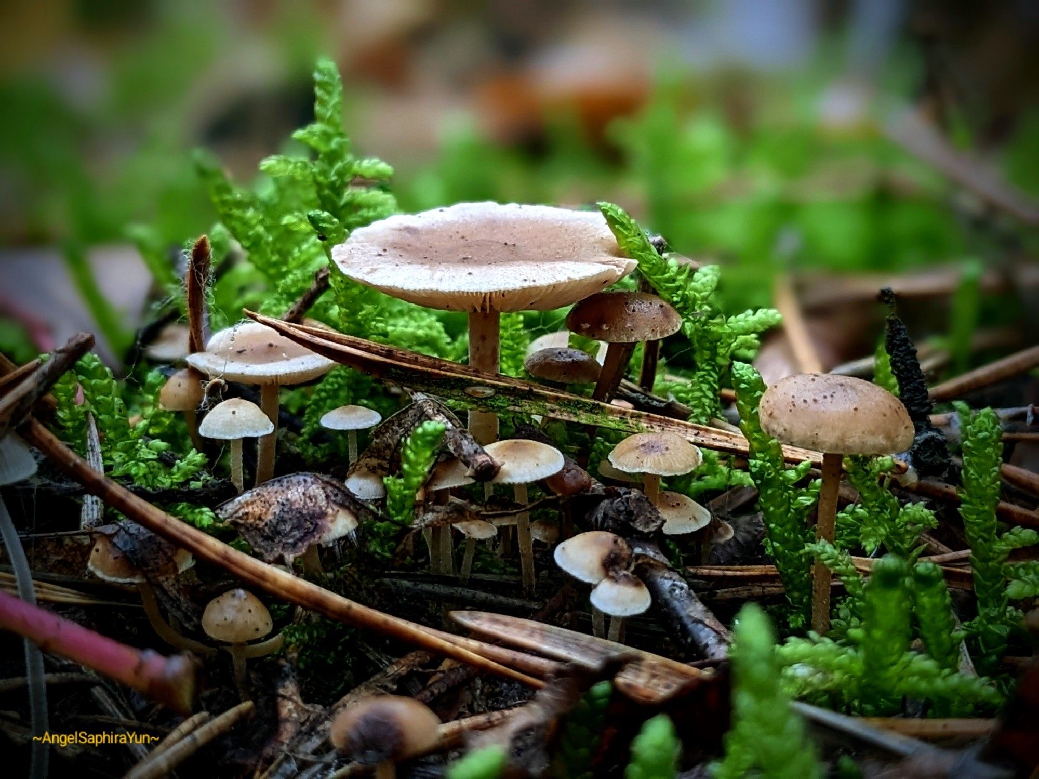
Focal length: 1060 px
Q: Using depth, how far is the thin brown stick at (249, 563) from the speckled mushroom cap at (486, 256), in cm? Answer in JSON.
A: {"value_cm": 4}
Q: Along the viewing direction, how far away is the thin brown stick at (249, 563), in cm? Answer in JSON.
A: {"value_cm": 9}
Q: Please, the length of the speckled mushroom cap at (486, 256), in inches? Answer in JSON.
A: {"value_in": 1}
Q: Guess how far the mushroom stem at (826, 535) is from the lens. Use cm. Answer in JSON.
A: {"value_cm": 9}
